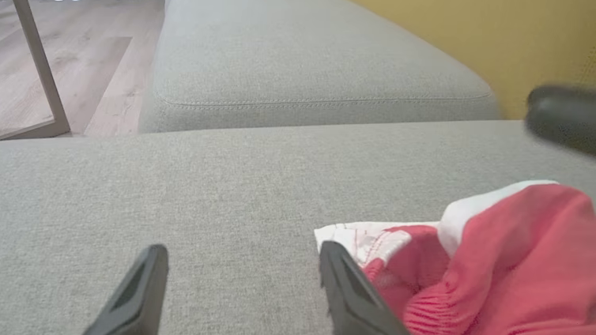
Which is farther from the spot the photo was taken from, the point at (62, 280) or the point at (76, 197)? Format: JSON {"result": "point at (76, 197)"}
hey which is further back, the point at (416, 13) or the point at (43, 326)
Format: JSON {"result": "point at (416, 13)"}
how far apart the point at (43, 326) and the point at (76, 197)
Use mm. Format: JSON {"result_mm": 115}
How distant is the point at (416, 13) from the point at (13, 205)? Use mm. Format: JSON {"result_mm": 946}
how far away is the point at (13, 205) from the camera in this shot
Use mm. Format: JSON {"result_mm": 247}
